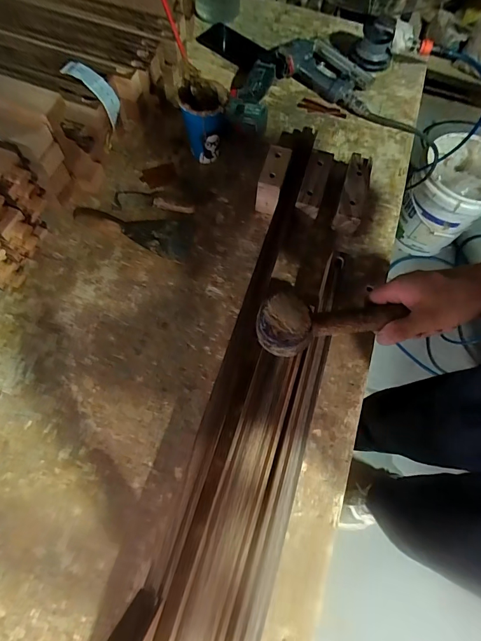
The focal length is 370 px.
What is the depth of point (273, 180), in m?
0.657
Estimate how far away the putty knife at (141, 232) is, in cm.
67.1
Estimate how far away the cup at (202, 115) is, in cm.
69.0
